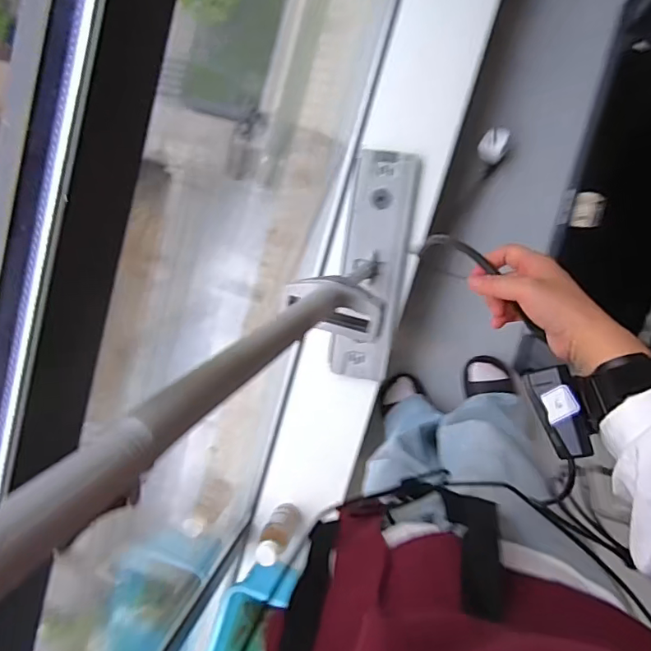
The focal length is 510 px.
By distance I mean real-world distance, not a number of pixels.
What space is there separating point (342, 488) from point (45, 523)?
905mm

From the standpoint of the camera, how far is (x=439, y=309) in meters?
1.127

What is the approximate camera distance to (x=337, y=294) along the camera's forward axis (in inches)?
26.77

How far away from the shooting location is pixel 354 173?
39.56 inches

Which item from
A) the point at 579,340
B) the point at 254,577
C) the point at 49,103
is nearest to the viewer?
the point at 49,103

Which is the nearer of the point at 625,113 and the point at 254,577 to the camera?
the point at 625,113

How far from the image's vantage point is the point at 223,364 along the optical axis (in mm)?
391

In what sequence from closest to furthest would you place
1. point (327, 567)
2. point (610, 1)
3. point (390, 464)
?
point (327, 567) < point (390, 464) < point (610, 1)

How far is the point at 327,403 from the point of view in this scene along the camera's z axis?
1.071 metres

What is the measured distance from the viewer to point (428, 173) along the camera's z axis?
972mm

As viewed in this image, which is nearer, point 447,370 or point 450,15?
point 450,15

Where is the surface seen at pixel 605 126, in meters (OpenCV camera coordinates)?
(0.541, -0.384, 0.991)

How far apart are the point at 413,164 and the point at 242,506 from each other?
31.39 inches

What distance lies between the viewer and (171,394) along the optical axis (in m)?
0.324

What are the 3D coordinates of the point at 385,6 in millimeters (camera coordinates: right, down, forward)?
(113, -603, 968)

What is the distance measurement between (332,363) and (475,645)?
0.806 m

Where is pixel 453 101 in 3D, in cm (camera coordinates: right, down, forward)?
(23.7, -41.6, 95.2)

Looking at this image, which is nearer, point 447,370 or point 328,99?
point 328,99

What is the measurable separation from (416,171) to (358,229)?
154mm

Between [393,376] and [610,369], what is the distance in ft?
2.582

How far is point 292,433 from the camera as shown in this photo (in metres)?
1.107

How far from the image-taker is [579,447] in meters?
0.376

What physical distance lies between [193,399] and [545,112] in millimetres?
1368
